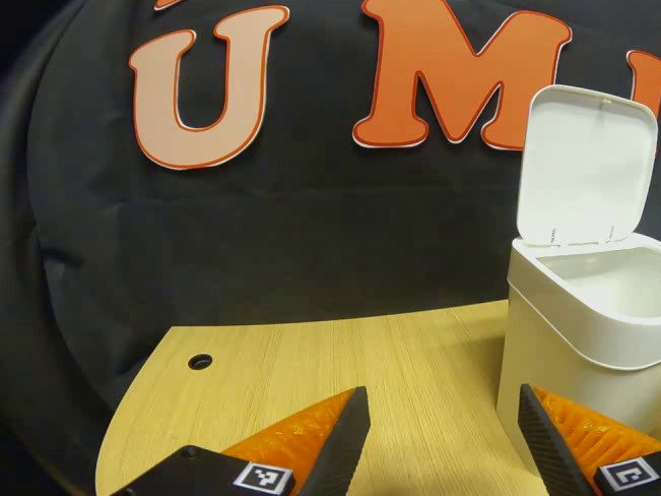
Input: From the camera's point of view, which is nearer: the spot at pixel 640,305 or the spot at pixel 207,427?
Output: spot at pixel 640,305
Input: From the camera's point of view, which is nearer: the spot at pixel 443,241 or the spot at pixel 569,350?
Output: spot at pixel 569,350
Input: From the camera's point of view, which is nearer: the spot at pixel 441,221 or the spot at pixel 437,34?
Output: spot at pixel 437,34
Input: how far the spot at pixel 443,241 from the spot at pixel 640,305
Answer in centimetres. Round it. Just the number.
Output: 37
